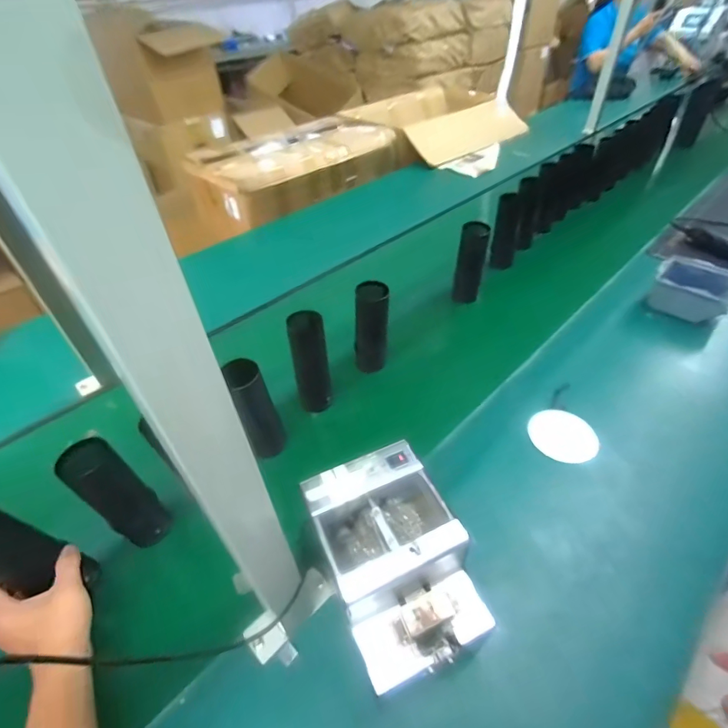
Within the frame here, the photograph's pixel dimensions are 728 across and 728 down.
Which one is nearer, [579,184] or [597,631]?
[597,631]

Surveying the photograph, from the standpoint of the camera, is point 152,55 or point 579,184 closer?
point 579,184

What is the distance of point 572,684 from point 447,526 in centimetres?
23.5

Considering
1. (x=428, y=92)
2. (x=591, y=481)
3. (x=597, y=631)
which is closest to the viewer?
(x=597, y=631)

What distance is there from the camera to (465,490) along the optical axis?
0.558 meters

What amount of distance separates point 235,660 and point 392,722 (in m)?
0.170

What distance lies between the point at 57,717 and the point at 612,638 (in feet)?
1.748

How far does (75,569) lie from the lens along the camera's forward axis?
443mm

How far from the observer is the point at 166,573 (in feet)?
1.762

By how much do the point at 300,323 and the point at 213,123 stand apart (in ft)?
7.922

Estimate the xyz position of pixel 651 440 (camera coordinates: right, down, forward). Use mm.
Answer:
(442, 118, 639)

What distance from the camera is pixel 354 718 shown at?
415mm

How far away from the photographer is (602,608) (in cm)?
47.1

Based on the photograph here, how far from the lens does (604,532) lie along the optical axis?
0.533 metres

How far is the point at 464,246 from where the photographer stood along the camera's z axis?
0.857m

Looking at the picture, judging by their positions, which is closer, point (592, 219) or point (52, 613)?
point (52, 613)

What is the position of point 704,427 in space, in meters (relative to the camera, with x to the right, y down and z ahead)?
(0.542, 0.102, 0.660)

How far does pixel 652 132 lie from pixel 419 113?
42.25 inches

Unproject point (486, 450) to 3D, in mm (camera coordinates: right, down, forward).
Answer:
(177, 125, 597)

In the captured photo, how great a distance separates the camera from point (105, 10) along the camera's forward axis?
1999mm

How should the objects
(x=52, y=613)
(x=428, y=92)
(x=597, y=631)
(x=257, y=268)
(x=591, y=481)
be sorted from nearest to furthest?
1. (x=52, y=613)
2. (x=597, y=631)
3. (x=591, y=481)
4. (x=257, y=268)
5. (x=428, y=92)

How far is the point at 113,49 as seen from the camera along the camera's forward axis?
207.6cm

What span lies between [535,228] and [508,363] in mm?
373
